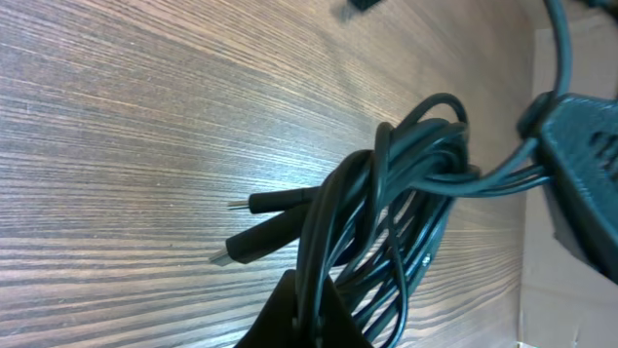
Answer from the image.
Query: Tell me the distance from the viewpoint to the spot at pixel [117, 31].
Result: The spot at pixel [117, 31] sits about 173 mm away.
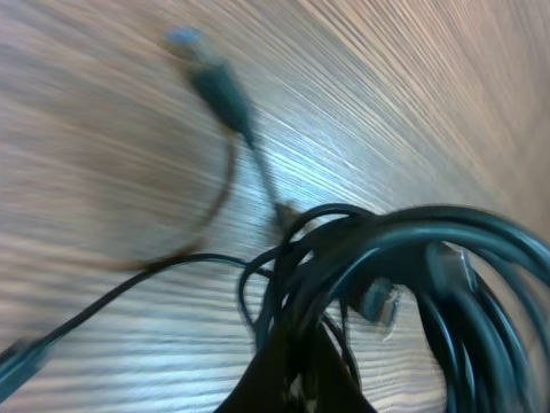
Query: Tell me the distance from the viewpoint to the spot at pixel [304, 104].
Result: The spot at pixel [304, 104] sits about 171 mm away.
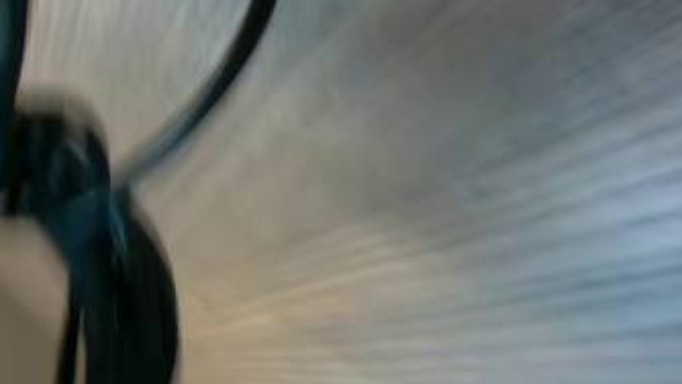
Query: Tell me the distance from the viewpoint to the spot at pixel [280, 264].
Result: The spot at pixel [280, 264] sits about 239 mm away.
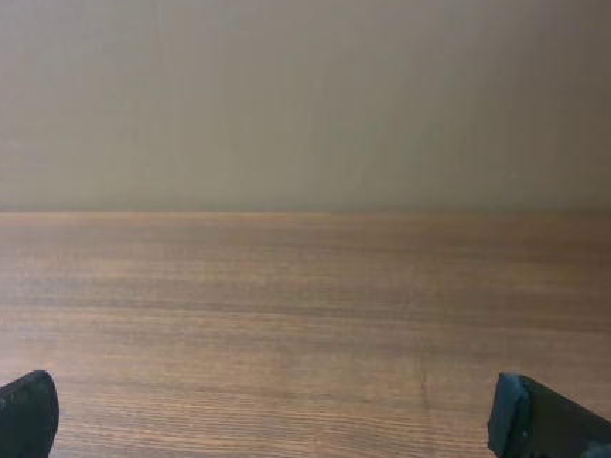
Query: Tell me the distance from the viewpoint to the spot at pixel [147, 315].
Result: The spot at pixel [147, 315] sits about 425 mm away.
